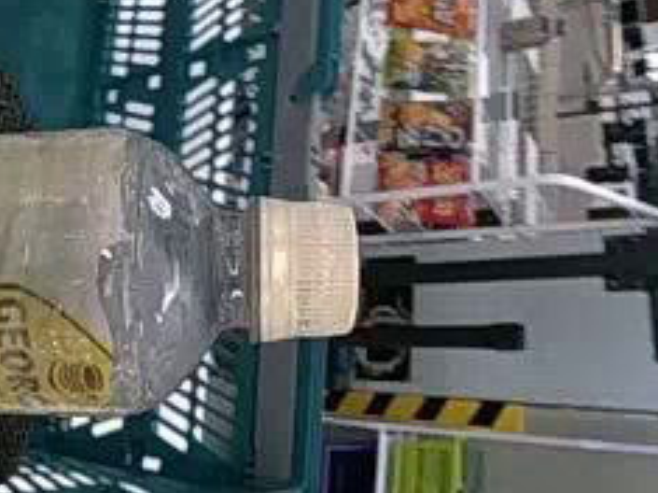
- larger camera distance the point at [320, 267] or the point at [359, 46]: the point at [359, 46]
- measured distance the point at [40, 317] to the point at [295, 175]: 0.28 m
- range to the point at [295, 175]: 0.39 m
- depth reading for the point at [477, 119]: 1.23 m
- the point at [40, 317] camera range: 0.11 m
- the point at [455, 43] depth from viewpoint: 1.57 m
- est. distance the point at [359, 46] to the point at [320, 267]: 1.36 m
